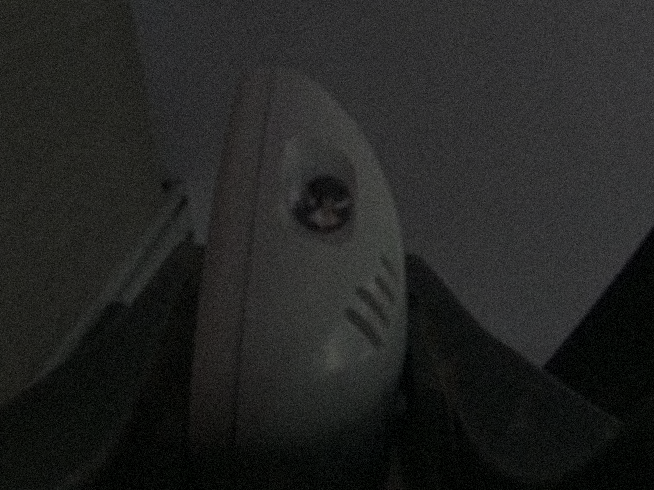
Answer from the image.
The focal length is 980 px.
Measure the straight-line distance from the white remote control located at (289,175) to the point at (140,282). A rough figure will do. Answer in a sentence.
A string stretched from the white remote control located at (289,175) to the point at (140,282) would measure 56 cm.
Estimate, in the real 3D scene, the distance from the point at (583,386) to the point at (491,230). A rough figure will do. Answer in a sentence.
The actual distance between the point at (583,386) and the point at (491,230) is close to 61 cm.
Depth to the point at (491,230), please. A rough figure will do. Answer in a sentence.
The point at (491,230) sits 78 cm from the camera.
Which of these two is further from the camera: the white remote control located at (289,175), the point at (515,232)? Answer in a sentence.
Depth comparison of the white remote control located at (289,175) and the point at (515,232): the farther is the point at (515,232).
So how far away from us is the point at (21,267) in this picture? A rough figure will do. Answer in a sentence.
From where the picture was taken, the point at (21,267) is about 47 cm away.
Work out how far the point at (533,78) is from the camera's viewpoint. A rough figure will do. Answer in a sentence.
Looking through the camera, the point at (533,78) is about 73 cm away.
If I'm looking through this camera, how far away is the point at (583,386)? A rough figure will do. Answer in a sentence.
Along the camera's viewing axis, the point at (583,386) is 17 cm out.
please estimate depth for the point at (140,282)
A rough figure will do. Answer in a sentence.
The point at (140,282) lies at roughly 65 cm from the camera.
